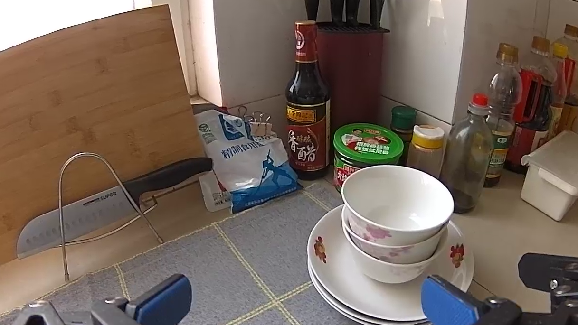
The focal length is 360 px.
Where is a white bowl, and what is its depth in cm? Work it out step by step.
Location: (396, 206)
Edge pixels: (345, 205), (453, 205)
Span in the image = 453 - 345 = 108 px
Real span ≈ 10.8 cm
Distance from the camera = focal length · real span / span in the image = 360 · 10.8 / 108 = 36.0 cm
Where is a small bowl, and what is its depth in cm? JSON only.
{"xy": [412, 253], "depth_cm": 31.6}
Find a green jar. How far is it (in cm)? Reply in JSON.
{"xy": [362, 146], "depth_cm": 49.7}
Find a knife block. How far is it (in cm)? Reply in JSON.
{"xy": [348, 51], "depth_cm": 50.2}
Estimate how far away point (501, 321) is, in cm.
8.0
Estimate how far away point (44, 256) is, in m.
0.41
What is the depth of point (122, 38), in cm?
38.3
